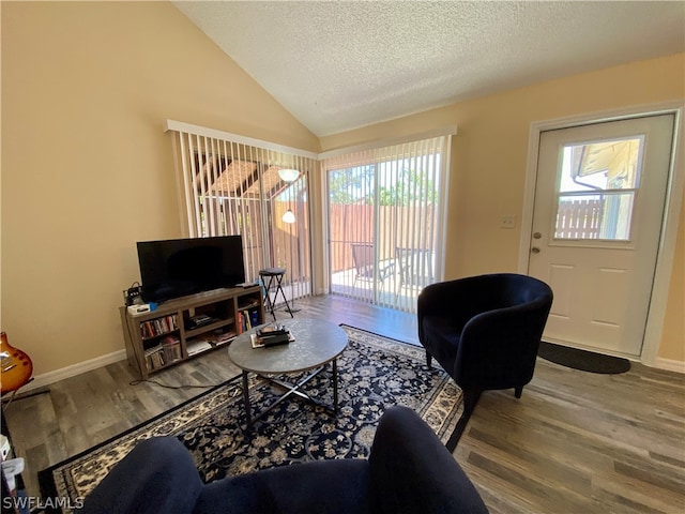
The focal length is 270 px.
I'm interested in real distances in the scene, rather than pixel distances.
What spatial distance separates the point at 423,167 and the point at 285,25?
1957 millimetres

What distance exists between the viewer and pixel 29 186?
6.55 ft

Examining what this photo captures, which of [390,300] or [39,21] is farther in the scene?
[390,300]

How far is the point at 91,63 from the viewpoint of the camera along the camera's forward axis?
86.3 inches

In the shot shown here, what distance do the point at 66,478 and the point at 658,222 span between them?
4242 mm

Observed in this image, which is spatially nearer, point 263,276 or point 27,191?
point 27,191

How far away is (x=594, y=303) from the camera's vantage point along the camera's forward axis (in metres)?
2.50

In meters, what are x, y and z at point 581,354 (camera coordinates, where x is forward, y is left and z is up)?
(2.46, -2.16, -0.89)

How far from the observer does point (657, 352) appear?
2246 mm

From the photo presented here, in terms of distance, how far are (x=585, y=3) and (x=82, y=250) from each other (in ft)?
13.7

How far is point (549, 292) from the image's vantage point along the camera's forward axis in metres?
1.68

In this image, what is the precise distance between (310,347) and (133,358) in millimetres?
1690

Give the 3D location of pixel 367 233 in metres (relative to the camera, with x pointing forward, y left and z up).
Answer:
(3.86, -0.36, 0.33)

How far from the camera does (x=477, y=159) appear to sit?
2887mm

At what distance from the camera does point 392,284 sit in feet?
12.1

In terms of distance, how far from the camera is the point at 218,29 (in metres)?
2.71

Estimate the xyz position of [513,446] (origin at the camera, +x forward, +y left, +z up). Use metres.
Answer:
(1.51, -0.95, -1.05)

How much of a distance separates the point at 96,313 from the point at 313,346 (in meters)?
2.04

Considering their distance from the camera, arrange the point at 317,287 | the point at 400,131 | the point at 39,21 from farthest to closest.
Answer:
the point at 317,287, the point at 400,131, the point at 39,21

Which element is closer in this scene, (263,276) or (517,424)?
(517,424)

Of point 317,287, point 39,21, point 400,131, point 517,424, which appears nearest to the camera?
point 517,424

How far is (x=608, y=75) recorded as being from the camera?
222cm

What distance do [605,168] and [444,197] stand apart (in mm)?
1343
